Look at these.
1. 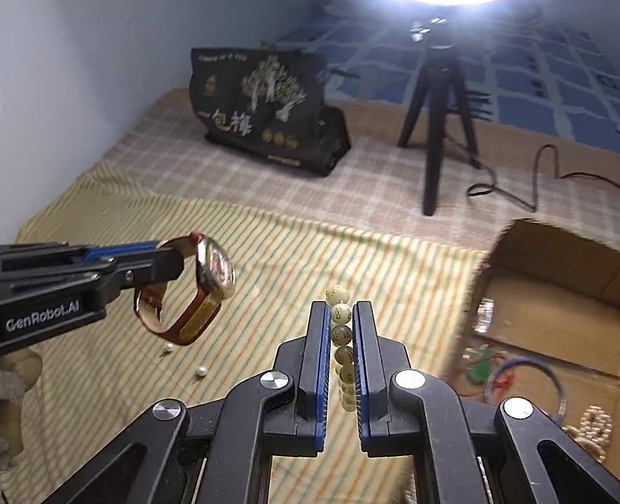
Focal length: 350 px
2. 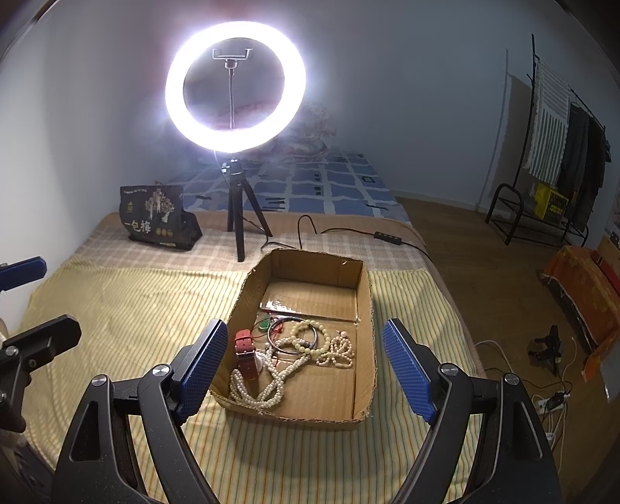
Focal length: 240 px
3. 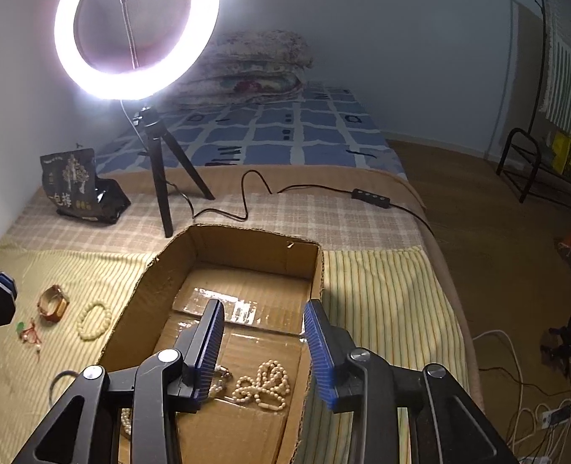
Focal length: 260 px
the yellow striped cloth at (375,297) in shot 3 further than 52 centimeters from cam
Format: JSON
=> {"answer": false}
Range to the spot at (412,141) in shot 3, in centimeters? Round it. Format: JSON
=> {"answer_cm": 152}
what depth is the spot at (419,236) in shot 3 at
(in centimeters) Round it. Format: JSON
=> {"answer_cm": 37}
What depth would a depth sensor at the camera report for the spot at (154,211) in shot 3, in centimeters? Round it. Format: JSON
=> {"answer_cm": 43}
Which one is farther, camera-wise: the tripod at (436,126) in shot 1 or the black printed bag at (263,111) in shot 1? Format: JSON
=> {"answer": "black printed bag"}
